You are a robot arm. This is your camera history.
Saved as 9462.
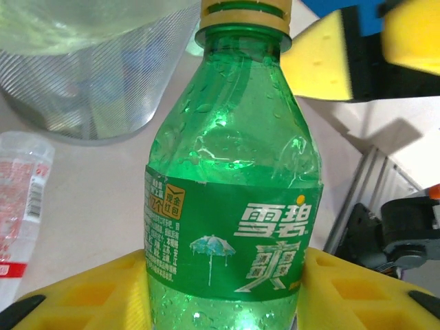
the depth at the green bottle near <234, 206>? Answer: 6.9 cm
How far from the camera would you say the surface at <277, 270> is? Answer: 7.5 cm
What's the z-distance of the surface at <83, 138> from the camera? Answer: 35.0 cm
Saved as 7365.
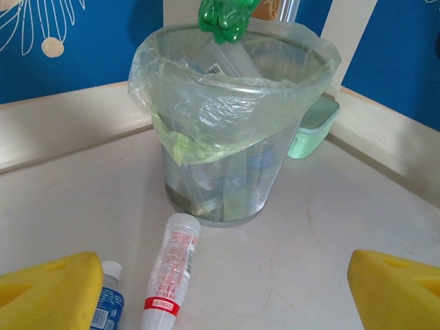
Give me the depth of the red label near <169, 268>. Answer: 36.6 cm
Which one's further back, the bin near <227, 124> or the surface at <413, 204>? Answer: the surface at <413, 204>
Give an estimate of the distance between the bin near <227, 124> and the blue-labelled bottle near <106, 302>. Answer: 25.5 cm
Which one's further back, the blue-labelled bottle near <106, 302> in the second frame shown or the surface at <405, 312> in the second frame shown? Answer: the blue-labelled bottle near <106, 302> in the second frame shown
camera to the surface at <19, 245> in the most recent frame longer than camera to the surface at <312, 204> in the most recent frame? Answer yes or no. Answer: no
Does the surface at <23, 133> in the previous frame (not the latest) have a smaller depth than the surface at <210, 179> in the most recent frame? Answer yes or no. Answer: yes
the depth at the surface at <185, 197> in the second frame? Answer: 46.9 cm
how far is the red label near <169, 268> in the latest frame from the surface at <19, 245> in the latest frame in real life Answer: 25.1 cm
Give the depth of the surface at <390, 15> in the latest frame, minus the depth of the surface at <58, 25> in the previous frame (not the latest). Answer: 41.9 cm
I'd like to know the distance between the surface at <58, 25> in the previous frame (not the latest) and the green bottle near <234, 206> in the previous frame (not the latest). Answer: 20.2 cm
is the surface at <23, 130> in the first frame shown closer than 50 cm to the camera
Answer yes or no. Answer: yes
